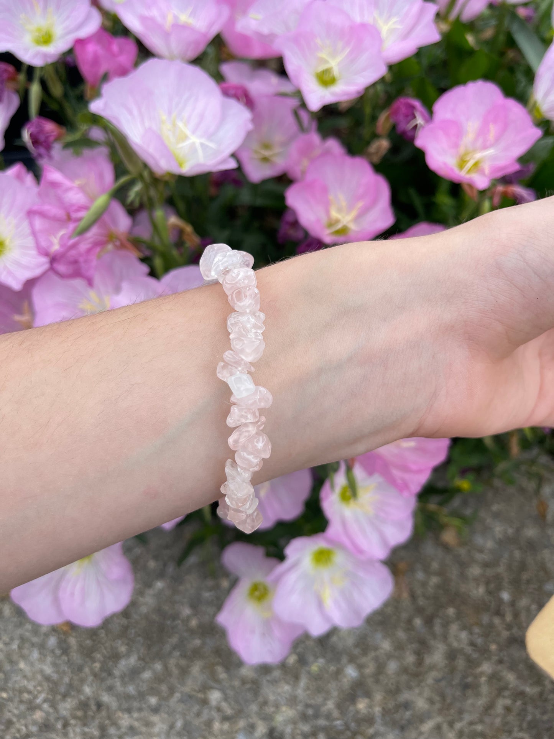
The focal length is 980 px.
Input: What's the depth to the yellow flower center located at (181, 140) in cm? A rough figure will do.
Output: About 30 cm from the camera.
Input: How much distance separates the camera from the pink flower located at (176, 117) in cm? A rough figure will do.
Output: Its depth is about 30 cm.
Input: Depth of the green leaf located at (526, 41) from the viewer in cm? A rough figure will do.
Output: Its depth is about 33 cm.
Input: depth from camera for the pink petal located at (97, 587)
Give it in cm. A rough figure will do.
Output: That's 33 cm.
